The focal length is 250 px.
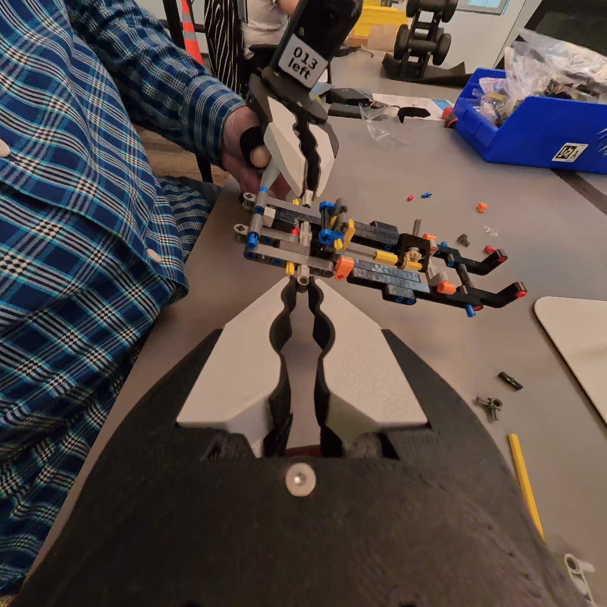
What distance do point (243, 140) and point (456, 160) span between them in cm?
43.8

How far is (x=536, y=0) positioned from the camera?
3231 mm

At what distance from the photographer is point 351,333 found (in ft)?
0.30

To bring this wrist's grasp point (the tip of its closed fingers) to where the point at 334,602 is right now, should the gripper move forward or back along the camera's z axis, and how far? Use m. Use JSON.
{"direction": "back", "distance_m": 0.116}

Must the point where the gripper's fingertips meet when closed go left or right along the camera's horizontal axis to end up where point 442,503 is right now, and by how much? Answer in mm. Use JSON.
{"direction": "right", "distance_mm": 25}

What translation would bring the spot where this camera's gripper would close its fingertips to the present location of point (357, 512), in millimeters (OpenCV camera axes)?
(9, 52, -107)

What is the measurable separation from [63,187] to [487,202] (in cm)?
48.5

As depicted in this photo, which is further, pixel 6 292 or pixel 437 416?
pixel 6 292

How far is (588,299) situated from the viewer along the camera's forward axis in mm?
269

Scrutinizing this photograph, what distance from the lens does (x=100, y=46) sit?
0.27 m

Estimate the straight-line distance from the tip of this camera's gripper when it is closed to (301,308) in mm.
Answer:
87

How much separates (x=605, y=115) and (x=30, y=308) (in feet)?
2.42

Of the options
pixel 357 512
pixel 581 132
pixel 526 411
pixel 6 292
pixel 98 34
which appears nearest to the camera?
pixel 357 512

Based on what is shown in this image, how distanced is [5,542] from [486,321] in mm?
395

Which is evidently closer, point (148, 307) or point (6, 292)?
point (6, 292)

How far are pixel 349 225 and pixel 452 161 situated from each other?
46.5cm

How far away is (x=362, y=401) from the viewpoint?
6.9 centimetres

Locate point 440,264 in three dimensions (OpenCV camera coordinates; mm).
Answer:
(161, -45, 299)

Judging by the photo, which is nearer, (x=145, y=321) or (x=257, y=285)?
(x=145, y=321)

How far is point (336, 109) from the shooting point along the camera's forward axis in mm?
603

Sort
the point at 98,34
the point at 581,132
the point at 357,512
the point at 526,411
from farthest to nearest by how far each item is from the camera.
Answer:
1. the point at 581,132
2. the point at 98,34
3. the point at 526,411
4. the point at 357,512

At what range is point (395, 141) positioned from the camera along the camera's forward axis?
0.52 metres

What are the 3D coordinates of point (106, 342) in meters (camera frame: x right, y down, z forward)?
(-0.127, 0.025, 0.163)

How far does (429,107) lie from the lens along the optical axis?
2.442ft

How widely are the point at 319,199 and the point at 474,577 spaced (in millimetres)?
372

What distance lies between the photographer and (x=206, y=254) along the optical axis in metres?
0.27

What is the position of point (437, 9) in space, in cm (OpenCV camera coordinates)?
(44.6, -98.0, 84.9)
